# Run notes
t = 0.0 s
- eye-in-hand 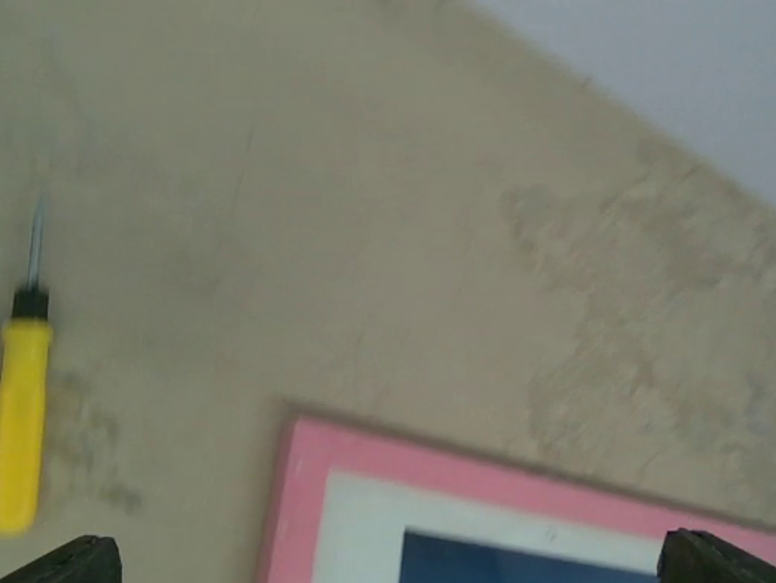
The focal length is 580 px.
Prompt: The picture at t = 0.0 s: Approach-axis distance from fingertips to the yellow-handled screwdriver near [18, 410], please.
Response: 0.122 m

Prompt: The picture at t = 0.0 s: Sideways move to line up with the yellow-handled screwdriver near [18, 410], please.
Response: 0.145 m left

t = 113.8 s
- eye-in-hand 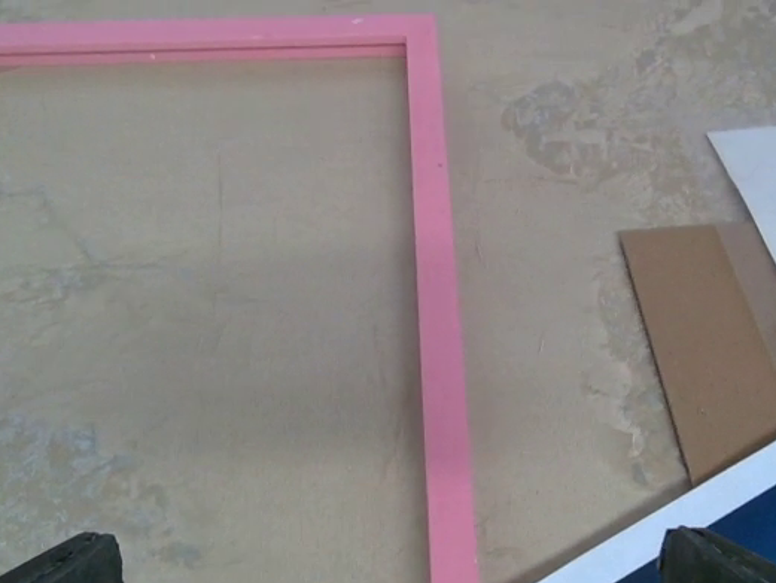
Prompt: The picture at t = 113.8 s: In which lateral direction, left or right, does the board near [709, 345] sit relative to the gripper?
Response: right

